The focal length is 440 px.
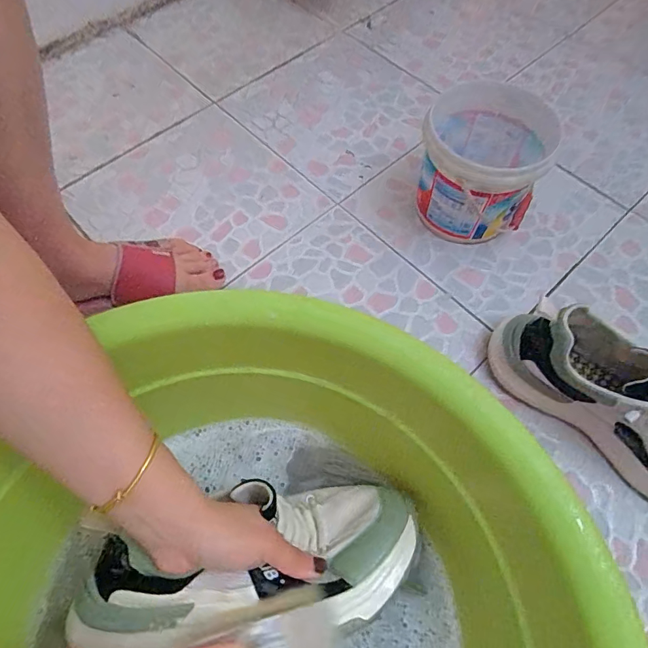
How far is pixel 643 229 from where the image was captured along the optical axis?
0.589 m

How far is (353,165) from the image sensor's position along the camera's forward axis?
2.113ft

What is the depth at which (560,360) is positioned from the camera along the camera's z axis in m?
0.428

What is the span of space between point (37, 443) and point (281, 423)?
228 millimetres

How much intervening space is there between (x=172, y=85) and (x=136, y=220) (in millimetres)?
272

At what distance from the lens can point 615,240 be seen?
58.9 cm

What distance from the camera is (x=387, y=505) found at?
37.6 centimetres

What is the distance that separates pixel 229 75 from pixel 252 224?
0.301m

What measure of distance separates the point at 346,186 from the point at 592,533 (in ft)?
1.669

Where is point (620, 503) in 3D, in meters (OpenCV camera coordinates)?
(0.306, 0.184, 0.449)

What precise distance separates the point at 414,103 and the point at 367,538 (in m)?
0.633

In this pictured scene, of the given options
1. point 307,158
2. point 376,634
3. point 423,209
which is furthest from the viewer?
point 307,158

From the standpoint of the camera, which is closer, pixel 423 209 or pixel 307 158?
pixel 423 209

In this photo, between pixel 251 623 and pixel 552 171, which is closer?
pixel 251 623

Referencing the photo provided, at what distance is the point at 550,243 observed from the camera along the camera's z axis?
589 millimetres

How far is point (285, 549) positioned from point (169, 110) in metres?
0.667

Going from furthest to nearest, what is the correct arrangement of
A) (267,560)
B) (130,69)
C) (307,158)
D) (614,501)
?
(130,69), (307,158), (614,501), (267,560)

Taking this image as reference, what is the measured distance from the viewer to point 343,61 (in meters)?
0.731

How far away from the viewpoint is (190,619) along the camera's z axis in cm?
32.2

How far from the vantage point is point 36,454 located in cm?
26.1

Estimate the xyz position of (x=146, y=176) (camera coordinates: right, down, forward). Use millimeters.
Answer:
(-260, -216, 637)

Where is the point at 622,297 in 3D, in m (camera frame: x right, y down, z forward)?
(0.377, -0.033, 0.549)

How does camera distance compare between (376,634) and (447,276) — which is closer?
(376,634)
